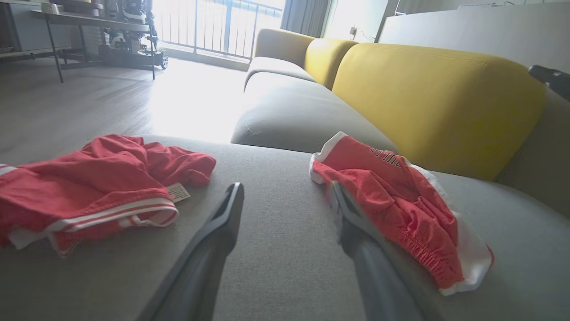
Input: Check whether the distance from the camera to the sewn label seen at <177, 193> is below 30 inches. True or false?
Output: true
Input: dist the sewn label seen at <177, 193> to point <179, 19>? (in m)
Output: approx. 4.093 metres
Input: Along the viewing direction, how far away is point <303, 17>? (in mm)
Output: approx. 3272 millimetres
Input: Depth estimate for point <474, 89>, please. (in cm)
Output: approx. 58.9 centimetres
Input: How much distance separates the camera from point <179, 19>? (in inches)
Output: approx. 129.0 inches
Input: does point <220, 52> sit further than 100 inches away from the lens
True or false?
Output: true
